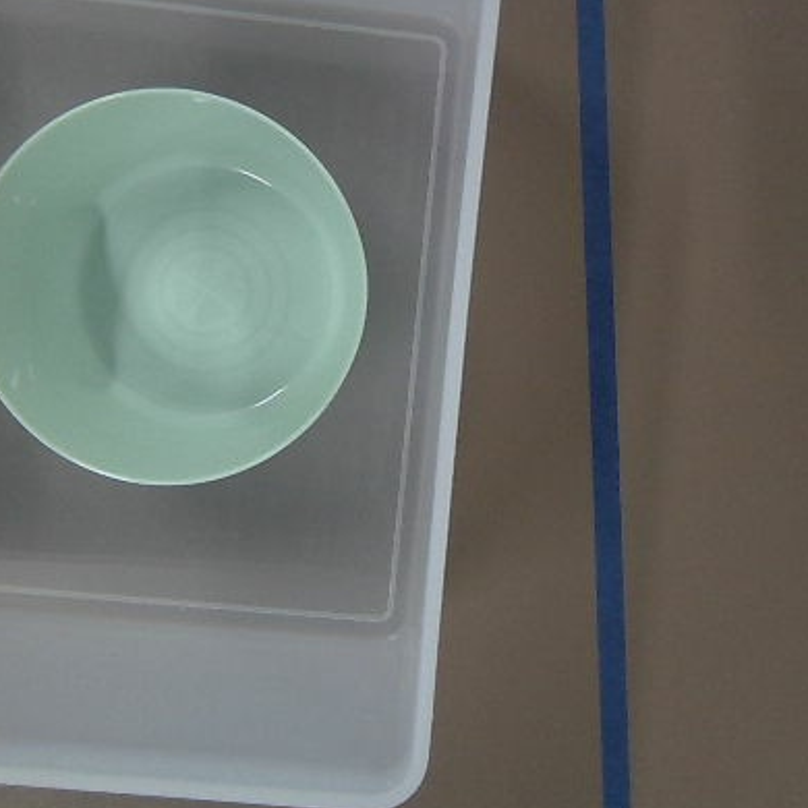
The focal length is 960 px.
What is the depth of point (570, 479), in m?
0.346
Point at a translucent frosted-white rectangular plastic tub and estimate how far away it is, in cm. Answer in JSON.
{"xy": [71, 626], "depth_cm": 32.9}
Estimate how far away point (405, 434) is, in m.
0.343
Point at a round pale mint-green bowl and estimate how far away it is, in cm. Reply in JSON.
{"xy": [168, 272], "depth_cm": 33.6}
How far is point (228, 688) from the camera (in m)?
0.302
